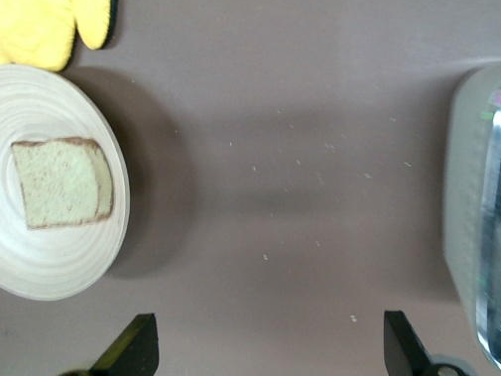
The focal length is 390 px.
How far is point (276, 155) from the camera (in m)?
0.483
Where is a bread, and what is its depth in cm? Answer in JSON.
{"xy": [65, 180], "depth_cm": 51.7}
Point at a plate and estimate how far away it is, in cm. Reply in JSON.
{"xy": [30, 103], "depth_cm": 50.0}
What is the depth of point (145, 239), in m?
0.556
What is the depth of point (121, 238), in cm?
50.8
